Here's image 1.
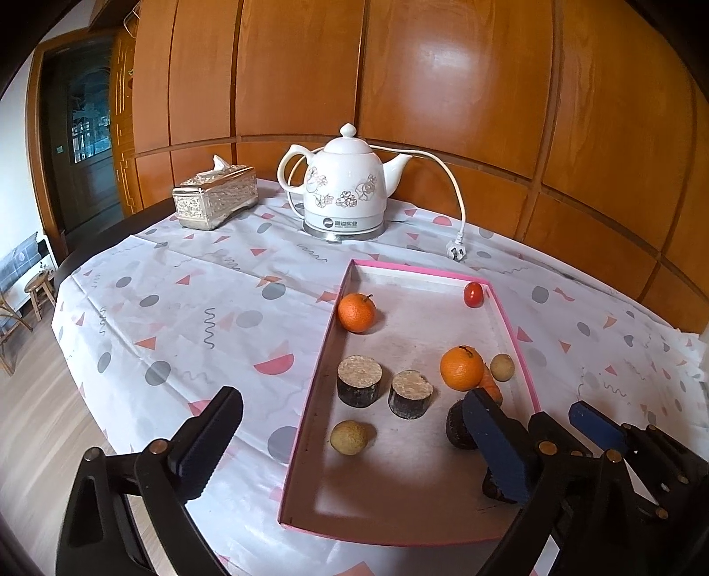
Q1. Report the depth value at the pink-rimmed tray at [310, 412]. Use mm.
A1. 187 mm.

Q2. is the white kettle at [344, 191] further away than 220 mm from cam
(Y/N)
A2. Y.

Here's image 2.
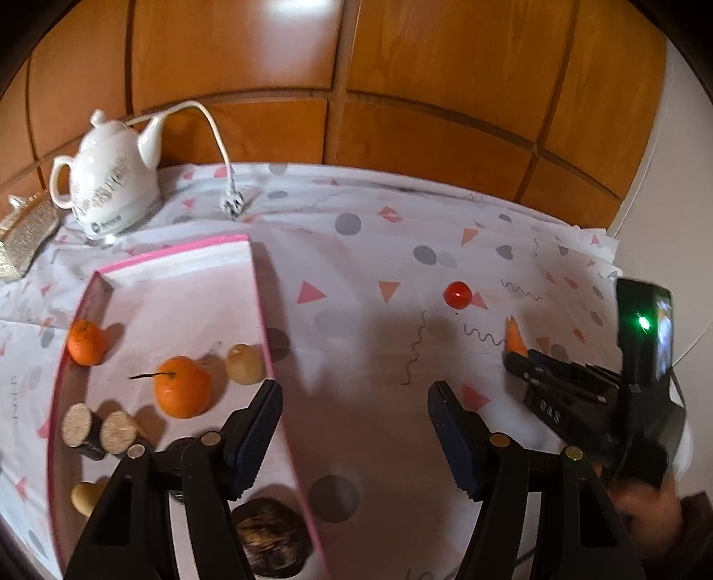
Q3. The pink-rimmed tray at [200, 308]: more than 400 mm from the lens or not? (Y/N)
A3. N.

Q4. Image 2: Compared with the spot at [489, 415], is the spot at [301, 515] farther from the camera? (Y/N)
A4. N.

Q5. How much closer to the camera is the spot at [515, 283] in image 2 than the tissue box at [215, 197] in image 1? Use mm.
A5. 136 mm.

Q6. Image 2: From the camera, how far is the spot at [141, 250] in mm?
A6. 244 mm.

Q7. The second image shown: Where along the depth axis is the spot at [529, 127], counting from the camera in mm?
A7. 334 mm.

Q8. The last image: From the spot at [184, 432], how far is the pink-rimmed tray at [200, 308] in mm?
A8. 109 mm.

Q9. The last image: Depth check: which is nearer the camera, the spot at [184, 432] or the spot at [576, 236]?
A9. The spot at [184, 432].

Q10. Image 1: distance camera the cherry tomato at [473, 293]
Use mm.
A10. 310 mm.

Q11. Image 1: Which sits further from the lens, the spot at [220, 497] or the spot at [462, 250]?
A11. The spot at [462, 250].

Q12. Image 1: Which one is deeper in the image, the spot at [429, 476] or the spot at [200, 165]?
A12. The spot at [200, 165].

